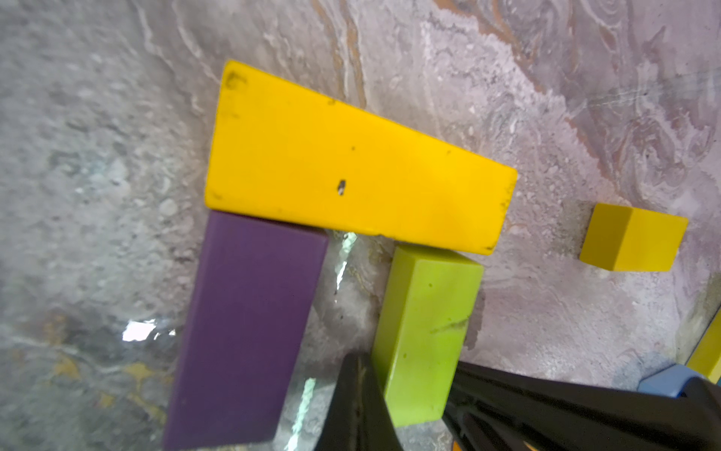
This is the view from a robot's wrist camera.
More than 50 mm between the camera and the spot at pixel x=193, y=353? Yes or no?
Yes

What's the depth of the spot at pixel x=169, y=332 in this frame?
72 mm

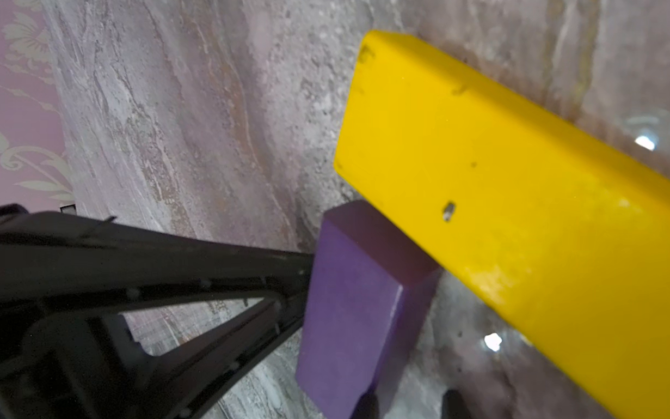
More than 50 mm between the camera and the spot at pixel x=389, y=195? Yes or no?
Yes

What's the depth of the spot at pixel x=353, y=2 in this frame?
87 mm

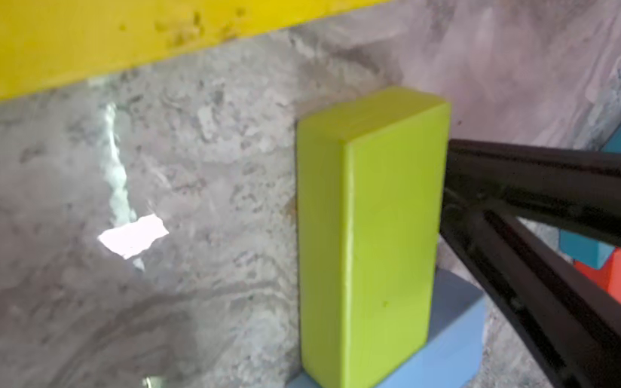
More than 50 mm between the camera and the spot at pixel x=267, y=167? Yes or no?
Yes

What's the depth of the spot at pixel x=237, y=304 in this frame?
107 mm

